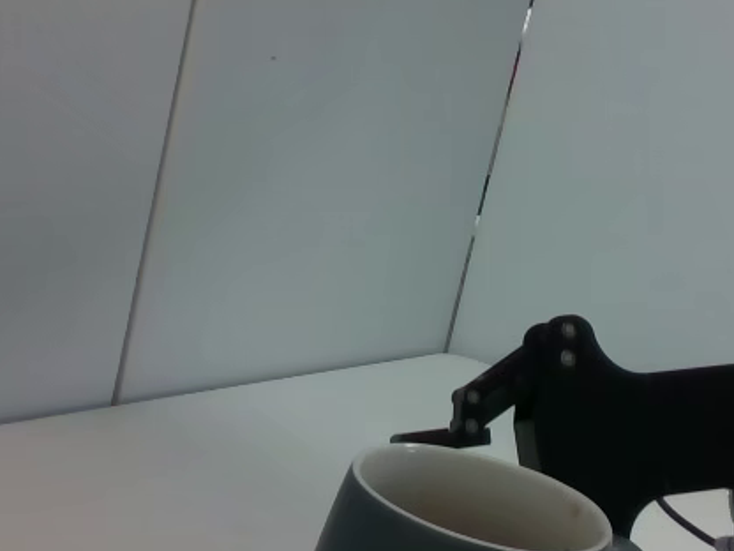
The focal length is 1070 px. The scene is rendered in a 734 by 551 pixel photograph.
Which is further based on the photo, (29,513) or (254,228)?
(254,228)

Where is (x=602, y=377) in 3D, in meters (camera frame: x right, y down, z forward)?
(0.092, 0.040, 0.422)

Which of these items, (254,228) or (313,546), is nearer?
(313,546)

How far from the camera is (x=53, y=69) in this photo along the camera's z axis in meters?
0.517

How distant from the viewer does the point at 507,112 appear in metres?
0.998

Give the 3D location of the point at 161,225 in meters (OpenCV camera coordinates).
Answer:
(-0.117, -0.029, 0.613)

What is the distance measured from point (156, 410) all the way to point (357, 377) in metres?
0.226

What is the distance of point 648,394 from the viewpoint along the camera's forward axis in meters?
0.422

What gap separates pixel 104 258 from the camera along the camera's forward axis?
1.905 ft

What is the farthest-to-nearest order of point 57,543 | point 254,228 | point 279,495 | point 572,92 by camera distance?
point 572,92
point 254,228
point 279,495
point 57,543

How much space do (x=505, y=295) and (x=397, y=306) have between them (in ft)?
0.496

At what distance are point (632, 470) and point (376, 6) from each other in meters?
0.434

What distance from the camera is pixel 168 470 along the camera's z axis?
550 millimetres

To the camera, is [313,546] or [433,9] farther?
[433,9]

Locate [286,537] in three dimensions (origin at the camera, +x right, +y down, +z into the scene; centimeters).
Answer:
(-3.7, 12.2, 50.3)

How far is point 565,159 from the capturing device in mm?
977

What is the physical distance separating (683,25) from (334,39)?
36.3cm

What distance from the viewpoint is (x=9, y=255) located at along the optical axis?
1.715 feet

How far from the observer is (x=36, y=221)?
53.2 centimetres

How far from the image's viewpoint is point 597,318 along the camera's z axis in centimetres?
96.5

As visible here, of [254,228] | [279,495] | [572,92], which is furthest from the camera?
[572,92]

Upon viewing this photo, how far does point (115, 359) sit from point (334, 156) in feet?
0.745

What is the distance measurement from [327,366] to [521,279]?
0.842ft
